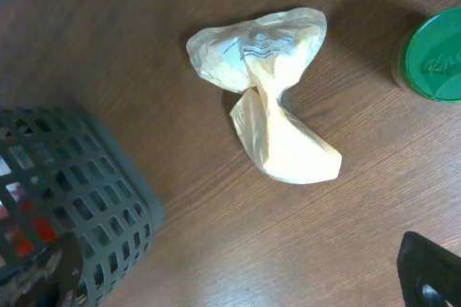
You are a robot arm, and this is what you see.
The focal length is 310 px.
**Question:** Where do I need to move, side to side and up and down, to be pointing at the pale bag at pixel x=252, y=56?
**Answer:** 0.3 inches right / 0.9 inches up.

**Question:** What move in the gripper's own frame would carry the fingertips to the green-lidded jar?
**Answer:** 5.9 inches right / 1.4 inches up / 5.8 inches forward.

**Question:** Question for the scene: gripper goes 10 inches ahead in its facing direction — is the pale bag still beyond it? Return a boolean.
**Answer:** False

